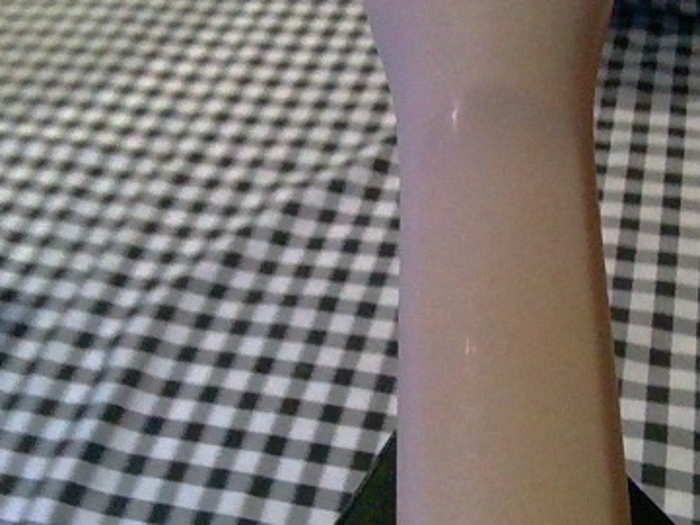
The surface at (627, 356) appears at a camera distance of 36 centimeters.
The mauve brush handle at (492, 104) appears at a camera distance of 9 centimeters.
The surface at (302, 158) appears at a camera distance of 49 centimeters.
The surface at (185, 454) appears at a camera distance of 36 centimeters.
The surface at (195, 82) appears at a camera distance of 57 centimeters.
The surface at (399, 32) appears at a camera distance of 10 centimeters.
